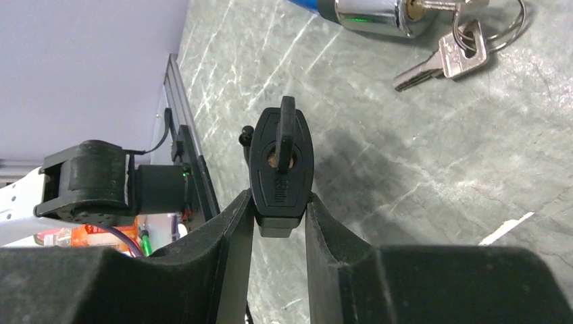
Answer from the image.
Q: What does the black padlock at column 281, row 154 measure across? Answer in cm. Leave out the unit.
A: 2.8
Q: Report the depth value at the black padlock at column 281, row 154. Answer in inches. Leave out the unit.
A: 4.6
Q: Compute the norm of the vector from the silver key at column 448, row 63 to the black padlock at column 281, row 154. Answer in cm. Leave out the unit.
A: 7.5
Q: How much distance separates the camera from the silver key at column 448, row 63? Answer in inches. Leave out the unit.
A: 4.5
